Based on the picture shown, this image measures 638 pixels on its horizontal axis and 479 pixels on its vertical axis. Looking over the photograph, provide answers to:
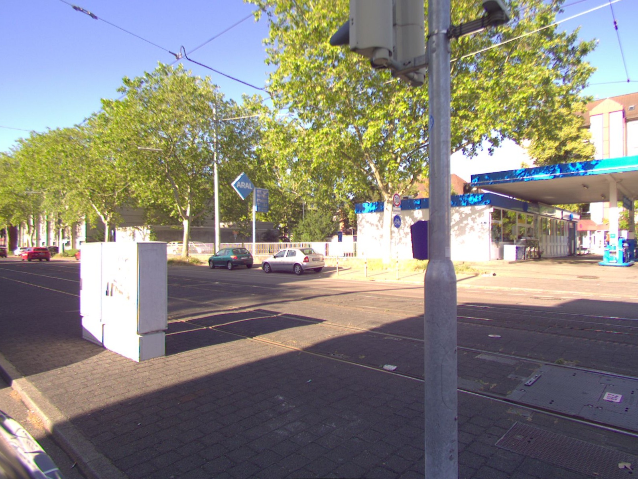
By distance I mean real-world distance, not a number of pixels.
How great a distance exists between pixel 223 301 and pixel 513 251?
751 inches

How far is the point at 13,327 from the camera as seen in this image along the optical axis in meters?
7.11

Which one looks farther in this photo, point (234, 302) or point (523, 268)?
point (523, 268)

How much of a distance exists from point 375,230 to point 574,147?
34885mm

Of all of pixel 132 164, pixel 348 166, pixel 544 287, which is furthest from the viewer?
pixel 132 164

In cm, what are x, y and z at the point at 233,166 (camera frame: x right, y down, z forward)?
(-837, -692, 3913)

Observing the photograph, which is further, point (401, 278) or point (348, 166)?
point (348, 166)

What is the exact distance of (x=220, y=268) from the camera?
27.0m

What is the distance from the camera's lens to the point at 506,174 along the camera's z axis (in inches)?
848

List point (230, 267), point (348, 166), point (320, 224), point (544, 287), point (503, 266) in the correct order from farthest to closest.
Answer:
1. point (320, 224)
2. point (230, 267)
3. point (348, 166)
4. point (503, 266)
5. point (544, 287)

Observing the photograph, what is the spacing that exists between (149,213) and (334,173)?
56568mm

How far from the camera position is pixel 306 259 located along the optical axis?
69.2ft

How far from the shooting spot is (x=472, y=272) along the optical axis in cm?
1786

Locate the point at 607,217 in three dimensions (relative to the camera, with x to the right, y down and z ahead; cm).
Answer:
(3574, -262, 4798)

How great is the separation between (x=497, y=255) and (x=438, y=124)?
23624 millimetres

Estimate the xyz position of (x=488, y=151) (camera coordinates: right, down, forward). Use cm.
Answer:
(879, -442, 2029)

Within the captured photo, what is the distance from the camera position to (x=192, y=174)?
33.8 meters

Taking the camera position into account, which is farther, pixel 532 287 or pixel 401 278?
pixel 401 278

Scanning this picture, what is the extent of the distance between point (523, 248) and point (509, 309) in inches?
699

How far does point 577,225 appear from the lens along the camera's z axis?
40442 mm

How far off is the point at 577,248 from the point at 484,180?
25.3 meters

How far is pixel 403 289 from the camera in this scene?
13.0 meters

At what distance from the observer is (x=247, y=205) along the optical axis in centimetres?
5356
